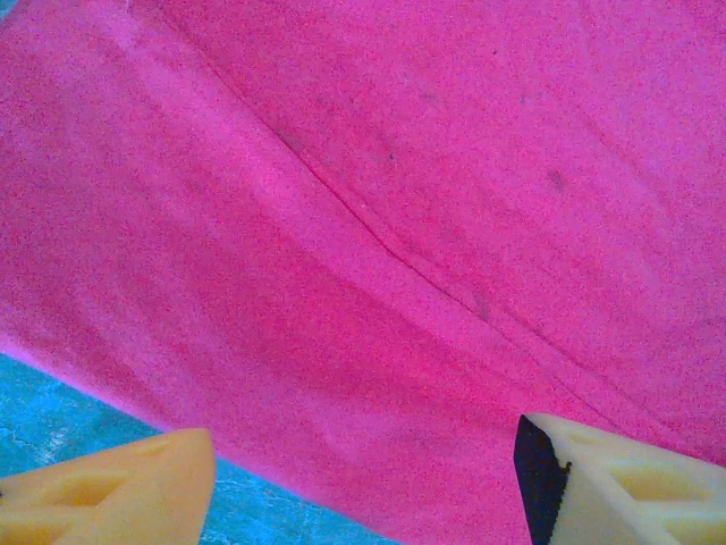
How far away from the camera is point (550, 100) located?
0.715 ft

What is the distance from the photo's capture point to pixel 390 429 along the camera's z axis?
0.628ft

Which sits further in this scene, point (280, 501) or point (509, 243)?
point (509, 243)

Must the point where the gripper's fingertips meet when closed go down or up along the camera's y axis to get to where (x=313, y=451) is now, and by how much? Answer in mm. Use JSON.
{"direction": "down", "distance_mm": 37}

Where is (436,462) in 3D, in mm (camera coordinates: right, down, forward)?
(35, 85, 199)

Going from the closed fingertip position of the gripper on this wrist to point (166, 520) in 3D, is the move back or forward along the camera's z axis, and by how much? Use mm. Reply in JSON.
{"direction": "back", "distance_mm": 21}

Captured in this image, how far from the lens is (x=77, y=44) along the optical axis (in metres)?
0.151

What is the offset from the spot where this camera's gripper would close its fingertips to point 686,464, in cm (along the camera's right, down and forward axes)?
(4.9, -0.5, -2.6)

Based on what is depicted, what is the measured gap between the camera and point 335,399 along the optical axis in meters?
0.183

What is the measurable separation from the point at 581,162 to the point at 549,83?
0.140 ft

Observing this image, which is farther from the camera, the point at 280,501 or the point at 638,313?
the point at 638,313

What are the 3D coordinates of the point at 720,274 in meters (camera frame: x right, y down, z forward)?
(0.215, 0.000, 0.261)

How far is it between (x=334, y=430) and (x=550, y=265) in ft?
0.429

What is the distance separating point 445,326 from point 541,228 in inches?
2.77

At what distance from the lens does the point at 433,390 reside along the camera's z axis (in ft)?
0.650

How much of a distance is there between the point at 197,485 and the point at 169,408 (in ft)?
0.284

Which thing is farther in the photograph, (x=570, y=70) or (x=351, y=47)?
(x=570, y=70)

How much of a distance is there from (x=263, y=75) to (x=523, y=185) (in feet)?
0.419

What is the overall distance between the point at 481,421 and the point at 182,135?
176 millimetres

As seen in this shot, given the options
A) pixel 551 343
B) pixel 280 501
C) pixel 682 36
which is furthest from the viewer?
pixel 682 36

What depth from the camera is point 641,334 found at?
0.241 m

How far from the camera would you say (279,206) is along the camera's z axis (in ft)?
0.574

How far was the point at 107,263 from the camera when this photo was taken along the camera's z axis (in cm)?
15.5

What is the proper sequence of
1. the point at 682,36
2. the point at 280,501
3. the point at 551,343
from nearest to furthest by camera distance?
the point at 280,501
the point at 551,343
the point at 682,36

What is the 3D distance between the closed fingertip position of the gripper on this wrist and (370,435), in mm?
101

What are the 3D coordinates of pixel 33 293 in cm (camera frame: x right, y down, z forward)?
(-10.9, 0.7, 14.8)

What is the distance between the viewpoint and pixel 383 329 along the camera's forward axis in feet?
0.623
